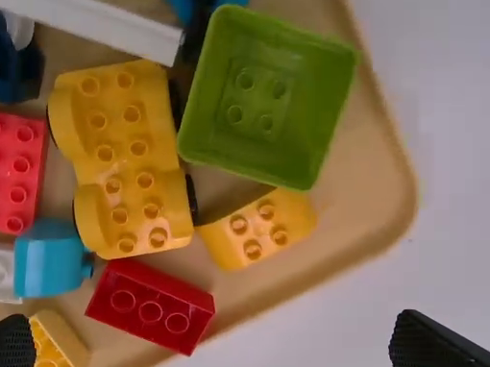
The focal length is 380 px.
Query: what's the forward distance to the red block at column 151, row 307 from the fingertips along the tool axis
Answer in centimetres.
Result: About 8.9 centimetres.
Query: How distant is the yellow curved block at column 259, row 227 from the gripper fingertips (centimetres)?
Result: 11.0 centimetres.
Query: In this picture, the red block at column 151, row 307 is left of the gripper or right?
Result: Should be left.
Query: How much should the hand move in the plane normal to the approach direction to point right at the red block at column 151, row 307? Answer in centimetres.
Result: The alignment correction needed for the red block at column 151, row 307 in the gripper frame is 3.4 centimetres left and 7.3 centimetres down.
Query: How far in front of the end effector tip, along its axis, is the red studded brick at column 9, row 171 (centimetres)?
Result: I'd say 11.0 centimetres.
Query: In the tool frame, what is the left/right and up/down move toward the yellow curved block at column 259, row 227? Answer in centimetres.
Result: It's 2.5 centimetres right and 3.0 centimetres down in the gripper's frame.
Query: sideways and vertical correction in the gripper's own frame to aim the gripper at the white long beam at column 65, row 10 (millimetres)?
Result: To center the white long beam at column 65, row 10 on the tool axis, the gripper moves 58 millimetres left and 75 millimetres up.
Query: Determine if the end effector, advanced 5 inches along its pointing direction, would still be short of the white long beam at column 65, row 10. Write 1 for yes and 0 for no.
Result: 0
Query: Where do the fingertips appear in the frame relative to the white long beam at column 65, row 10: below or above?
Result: The fingertips appear below the white long beam at column 65, row 10 in the frame.
